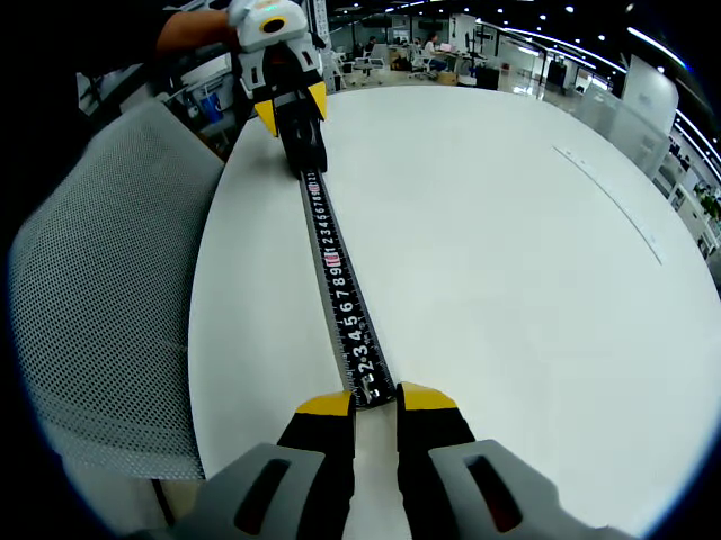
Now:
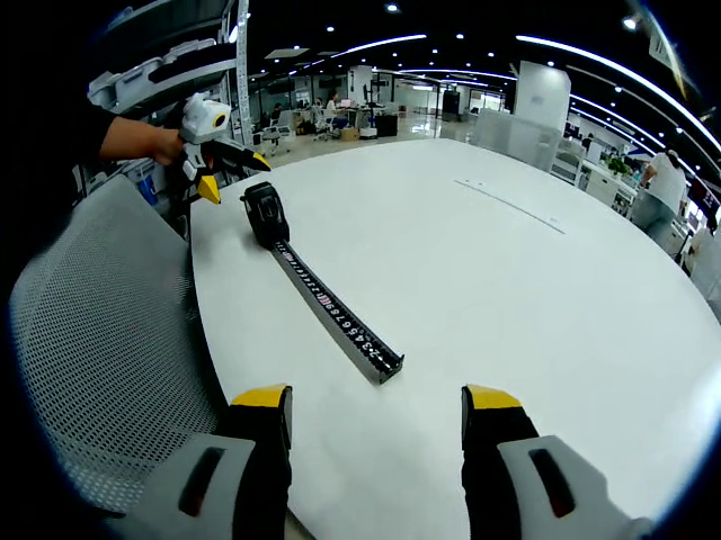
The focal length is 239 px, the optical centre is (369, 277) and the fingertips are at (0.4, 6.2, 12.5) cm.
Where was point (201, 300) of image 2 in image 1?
[205, 232]
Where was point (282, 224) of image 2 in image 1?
[317, 149]
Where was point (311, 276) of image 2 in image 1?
[331, 220]
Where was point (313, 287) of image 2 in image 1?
[326, 237]
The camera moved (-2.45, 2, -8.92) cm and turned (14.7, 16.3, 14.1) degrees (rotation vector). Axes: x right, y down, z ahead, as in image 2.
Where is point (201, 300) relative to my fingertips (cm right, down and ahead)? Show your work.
Match in image 1: (205, 232)
Lens distortion: significant, but it mostly cancels in the depth
Without the rotation = (205, 232) rotated by (-14.7, -16.3, -14.1) degrees = (75, 354)
Disparity in x = 75 - 201 = -126 px
Pixels from centre = 75 - 369 = -294 px
Depth = (focal length * move right - pixels from centre * move ahead) / disparity = (239 * (-2.45) - (-294) * (-8.92)) / (-126) = (-585.55 - 2622.48) / (-126) = -3208.03 / (-126) = 25.5 cm
Right of the camera ~ -22.0 cm
Down from the camera ~ 3.0 cm
Offset = (right, down, depth) - fingertips = (-22.0, 3.0, 25.5) - (0.4, 6.2, 12.5) = (-22.4, -3.2, 13.0) cm
Between the fingers? no
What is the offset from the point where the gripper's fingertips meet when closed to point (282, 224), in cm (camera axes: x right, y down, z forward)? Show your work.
Match in image 1: (317, 149)
Lens distortion: significant, but it mostly cancels in the depth
Without the rotation = (317, 149) rotated by (-14.7, -16.3, -14.1) degrees = (224, 234)
Disparity in x = 224 - 282 = -58 px
Pixels from centre = 224 - 369 = -145 px
Depth = (focal length * move right - pixels from centre * move ahead) / disparity = (239 * (-2.45) - (-145) * (-8.92)) / (-58) = (-585.55 - 1293.4) / (-58) = -1878.95 / (-58) = 32.4 cm
Right of the camera ~ -12.7 cm
Down from the camera ~ -7.7 cm
Offset = (right, down, depth) - fingertips = (-12.7, -7.7, 32.4) - (0.4, 6.2, 12.5) = (-13.1, -13.9, 19.9) cm
Between the fingers? no
